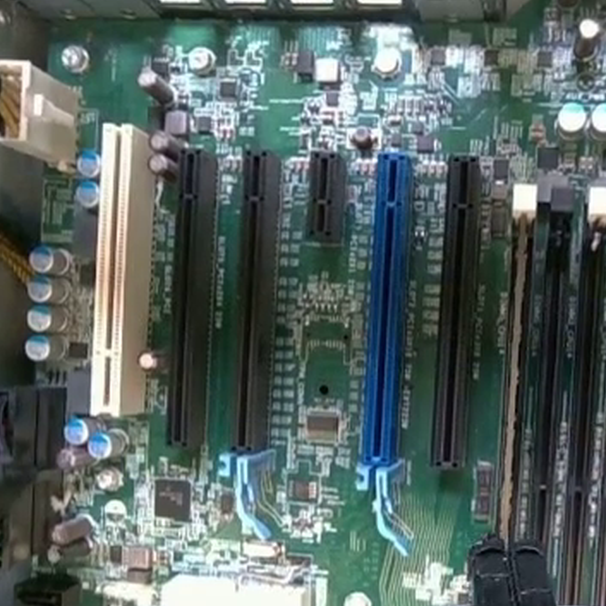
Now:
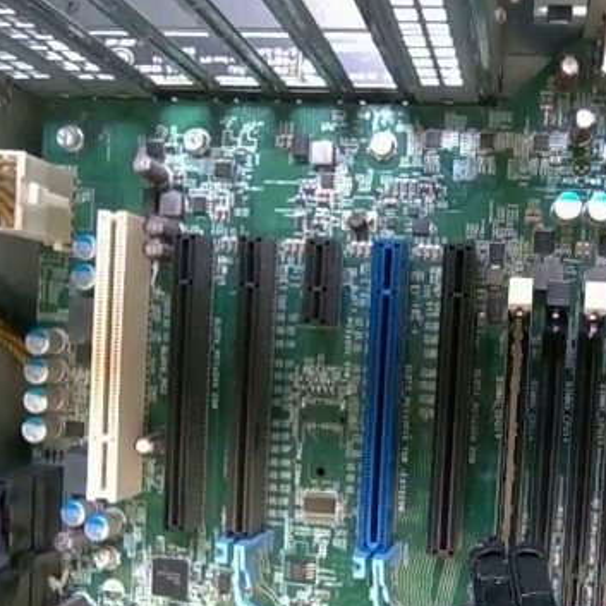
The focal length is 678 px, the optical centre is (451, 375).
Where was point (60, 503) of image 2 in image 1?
[63, 422]
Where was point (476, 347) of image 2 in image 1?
[480, 263]
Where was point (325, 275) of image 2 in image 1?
[330, 188]
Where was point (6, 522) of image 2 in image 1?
[9, 433]
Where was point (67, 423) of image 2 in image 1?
[71, 343]
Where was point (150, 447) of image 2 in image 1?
[153, 362]
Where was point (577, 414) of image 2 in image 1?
[581, 329]
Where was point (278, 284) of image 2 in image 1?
[283, 201]
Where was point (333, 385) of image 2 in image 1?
[337, 302]
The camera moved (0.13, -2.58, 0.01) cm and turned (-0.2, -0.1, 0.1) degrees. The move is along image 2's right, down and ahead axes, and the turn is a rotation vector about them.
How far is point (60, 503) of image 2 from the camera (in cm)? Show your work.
In image 1: (63, 422)
Lens distortion: small
With the camera's turn undone = (63, 422) rotated by (0.2, 0.1, -0.1) degrees = (65, 420)
Disparity in y = 420 − 503 = -83 px
Pixels from centre = 420 − 375 = 45 px
Depth = (focal length × move down − pixels from centre × move ahead) ÷ disparity = (678 × (-2.58) − 45 × 0.01) ÷ (-83) = (-1749.24 − 0.45) ÷ (-83) = -1749.69 ÷ (-83) = 21.1 cm
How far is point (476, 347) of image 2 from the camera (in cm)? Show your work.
In image 1: (480, 263)
Lens distortion: small
With the camera's turn undone = (480, 263) rotated by (0.2, 0.1, -0.1) degrees = (481, 261)
Disparity in y = 261 − 347 = -86 px
Pixels from centre = 261 − 375 = -114 px
Depth = (focal length × move down − pixels from centre × move ahead) ÷ disparity = (678 × (-2.58) − (-114) × 0.01) ÷ (-86) = (-1749.24 − (-1.14)) ÷ (-86) = -1748.1 ÷ (-86) = 20.3 cm
